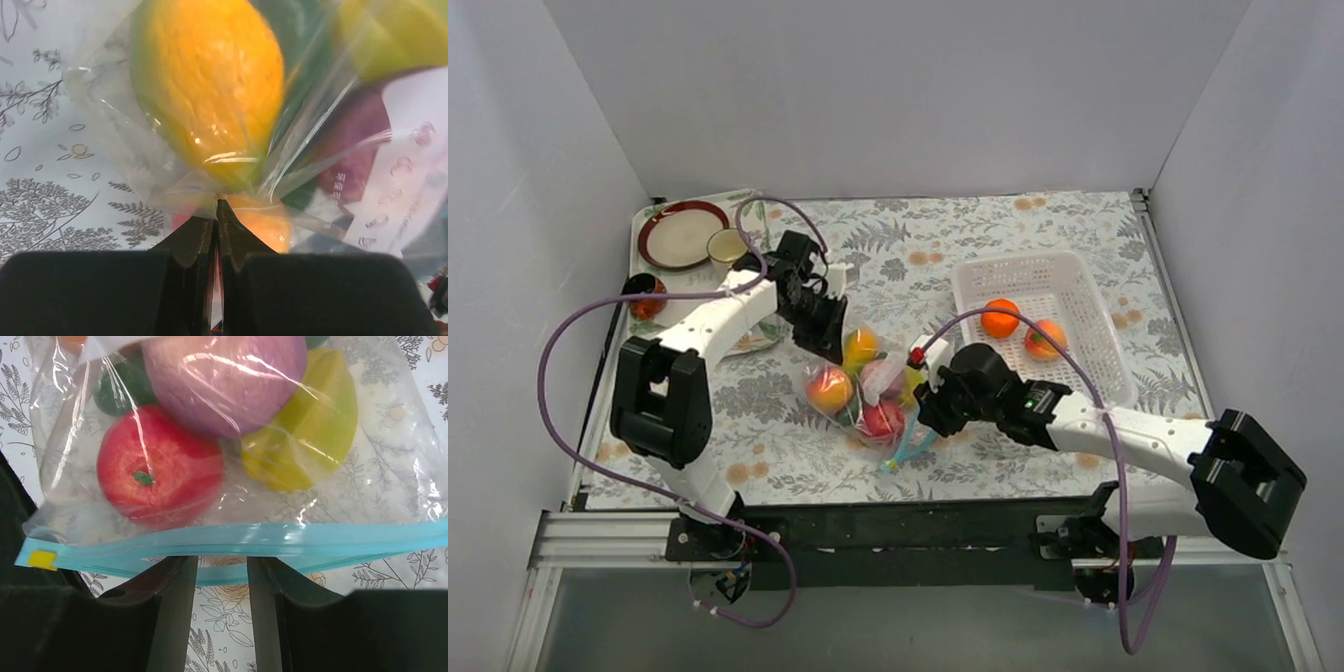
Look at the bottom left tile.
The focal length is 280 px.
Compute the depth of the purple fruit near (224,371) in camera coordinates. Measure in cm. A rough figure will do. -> 13
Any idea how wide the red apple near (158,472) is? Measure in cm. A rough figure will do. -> 7
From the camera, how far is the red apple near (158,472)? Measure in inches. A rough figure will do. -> 6
